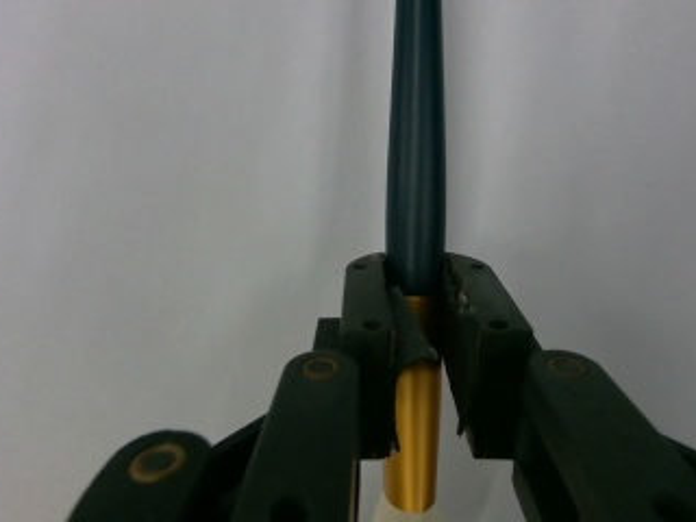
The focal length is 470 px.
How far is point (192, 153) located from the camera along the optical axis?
0.459 feet

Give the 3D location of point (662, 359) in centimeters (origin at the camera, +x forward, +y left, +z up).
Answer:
(12.6, -8.8, -2.8)

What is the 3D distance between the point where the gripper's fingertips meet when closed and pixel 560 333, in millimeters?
48

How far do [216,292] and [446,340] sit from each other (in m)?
0.078

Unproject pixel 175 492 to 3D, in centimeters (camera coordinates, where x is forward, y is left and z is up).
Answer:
(4.9, 1.8, -2.4)

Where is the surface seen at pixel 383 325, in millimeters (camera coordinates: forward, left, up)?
(72, -6, -10)

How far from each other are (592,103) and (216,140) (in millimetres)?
105

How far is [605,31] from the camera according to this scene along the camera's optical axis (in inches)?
4.77

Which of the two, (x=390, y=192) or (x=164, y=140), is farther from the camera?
(x=164, y=140)

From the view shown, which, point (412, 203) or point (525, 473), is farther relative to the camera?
point (412, 203)

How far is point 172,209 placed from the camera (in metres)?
0.142

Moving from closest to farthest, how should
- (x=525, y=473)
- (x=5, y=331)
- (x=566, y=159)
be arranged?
(x=525, y=473)
(x=566, y=159)
(x=5, y=331)

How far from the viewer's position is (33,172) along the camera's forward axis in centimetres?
14.7

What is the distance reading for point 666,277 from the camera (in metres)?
0.124

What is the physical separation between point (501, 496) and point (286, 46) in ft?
0.471

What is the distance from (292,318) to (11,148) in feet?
0.325

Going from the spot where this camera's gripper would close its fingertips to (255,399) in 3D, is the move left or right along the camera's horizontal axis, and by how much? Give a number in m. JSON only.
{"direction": "left", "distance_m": 0.044}

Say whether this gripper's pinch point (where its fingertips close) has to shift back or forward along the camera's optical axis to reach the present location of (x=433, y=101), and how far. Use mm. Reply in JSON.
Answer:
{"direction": "back", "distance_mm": 24}

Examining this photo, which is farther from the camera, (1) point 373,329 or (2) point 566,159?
(2) point 566,159

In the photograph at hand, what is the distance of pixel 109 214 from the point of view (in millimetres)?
145

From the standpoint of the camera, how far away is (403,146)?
0.296ft

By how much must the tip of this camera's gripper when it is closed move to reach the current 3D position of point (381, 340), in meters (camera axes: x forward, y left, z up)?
(-0.042, 0.011, -0.004)

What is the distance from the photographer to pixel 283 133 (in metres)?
0.136

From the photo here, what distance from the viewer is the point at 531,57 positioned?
0.124 meters

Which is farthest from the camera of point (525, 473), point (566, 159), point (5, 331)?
point (5, 331)

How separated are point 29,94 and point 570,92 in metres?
0.156

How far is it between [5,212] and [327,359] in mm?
132
